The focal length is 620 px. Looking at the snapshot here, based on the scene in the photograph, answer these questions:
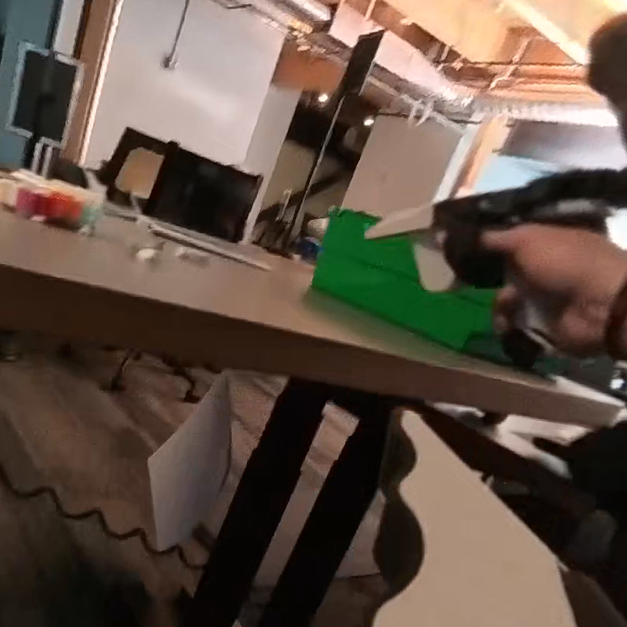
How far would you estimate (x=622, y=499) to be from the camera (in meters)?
0.376

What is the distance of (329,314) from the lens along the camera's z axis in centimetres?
63.8

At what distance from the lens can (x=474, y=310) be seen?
68.6cm

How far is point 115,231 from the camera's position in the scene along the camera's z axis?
2.240 ft

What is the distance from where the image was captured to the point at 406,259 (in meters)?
0.765

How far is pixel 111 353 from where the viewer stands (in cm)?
304.8
